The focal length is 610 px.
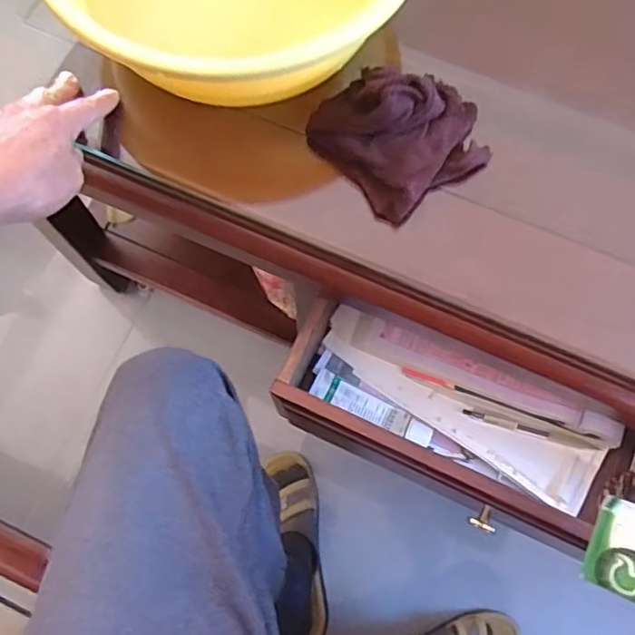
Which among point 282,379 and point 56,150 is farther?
point 282,379

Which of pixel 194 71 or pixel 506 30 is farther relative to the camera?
pixel 506 30

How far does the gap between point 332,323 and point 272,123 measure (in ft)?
0.74

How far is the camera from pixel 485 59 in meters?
0.78

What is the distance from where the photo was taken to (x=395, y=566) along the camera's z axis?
1.23 metres

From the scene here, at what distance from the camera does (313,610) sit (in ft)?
2.66

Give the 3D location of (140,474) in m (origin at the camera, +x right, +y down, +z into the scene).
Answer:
(-0.129, 0.115, 0.446)

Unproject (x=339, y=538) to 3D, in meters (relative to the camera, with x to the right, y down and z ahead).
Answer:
(0.044, 0.439, 1.213)

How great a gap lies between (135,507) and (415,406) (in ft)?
1.00

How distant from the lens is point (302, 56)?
0.43m

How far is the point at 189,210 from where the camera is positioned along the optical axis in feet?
1.62

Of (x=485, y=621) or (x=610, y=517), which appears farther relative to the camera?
(x=485, y=621)

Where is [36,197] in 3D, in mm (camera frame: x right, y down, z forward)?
(-180, -77, 390)

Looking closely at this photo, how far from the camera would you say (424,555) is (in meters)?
1.23

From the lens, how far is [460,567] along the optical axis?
4.005ft

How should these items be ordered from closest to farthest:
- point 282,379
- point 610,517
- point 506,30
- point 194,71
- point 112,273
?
1. point 610,517
2. point 194,71
3. point 282,379
4. point 506,30
5. point 112,273

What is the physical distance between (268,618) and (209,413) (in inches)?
6.55

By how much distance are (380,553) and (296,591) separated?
0.55 meters

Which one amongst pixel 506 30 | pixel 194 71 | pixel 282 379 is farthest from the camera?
pixel 506 30

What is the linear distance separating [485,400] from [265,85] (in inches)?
14.85

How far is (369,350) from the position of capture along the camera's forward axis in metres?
0.64

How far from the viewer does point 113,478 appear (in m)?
0.45

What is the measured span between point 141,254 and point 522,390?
585 mm
